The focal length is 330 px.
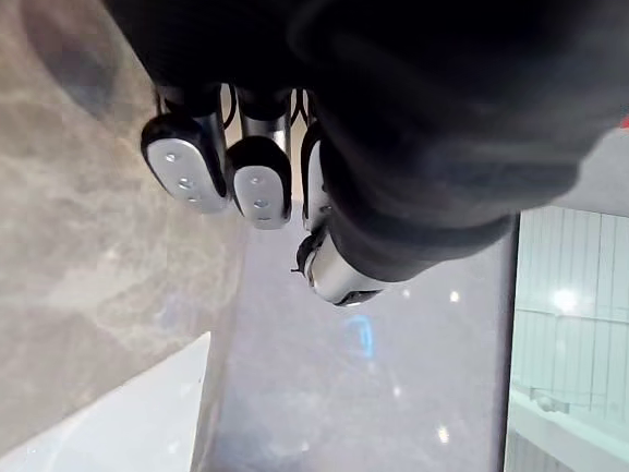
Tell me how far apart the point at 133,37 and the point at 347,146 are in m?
0.05

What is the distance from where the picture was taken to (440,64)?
5.1 cm

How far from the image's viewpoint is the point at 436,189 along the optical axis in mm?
67

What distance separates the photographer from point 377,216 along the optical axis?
7.8cm

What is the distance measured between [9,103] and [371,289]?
104 mm

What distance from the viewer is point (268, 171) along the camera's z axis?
0.10 metres

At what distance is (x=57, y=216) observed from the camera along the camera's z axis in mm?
92

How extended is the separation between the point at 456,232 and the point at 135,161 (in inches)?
4.44

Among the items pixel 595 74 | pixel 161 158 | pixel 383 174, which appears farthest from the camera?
pixel 161 158

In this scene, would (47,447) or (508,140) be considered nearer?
(508,140)

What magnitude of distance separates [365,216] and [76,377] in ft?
0.40

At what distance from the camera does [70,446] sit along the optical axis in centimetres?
14.0

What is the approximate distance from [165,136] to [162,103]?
0.01 m

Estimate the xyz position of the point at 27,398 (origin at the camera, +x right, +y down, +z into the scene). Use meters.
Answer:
(-0.083, 0.047, 0.095)

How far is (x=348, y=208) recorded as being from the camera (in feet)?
0.26

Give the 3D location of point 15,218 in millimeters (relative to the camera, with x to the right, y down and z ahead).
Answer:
(-71, -4, 79)

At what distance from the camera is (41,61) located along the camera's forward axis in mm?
79

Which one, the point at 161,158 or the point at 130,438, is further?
the point at 130,438

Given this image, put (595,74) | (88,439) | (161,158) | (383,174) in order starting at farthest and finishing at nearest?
(88,439), (161,158), (383,174), (595,74)

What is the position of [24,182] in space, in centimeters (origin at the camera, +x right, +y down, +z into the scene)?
(-7.1, -1.3, 8.1)

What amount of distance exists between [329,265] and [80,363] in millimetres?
100

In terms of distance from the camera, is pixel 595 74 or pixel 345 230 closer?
pixel 595 74

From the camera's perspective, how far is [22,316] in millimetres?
85
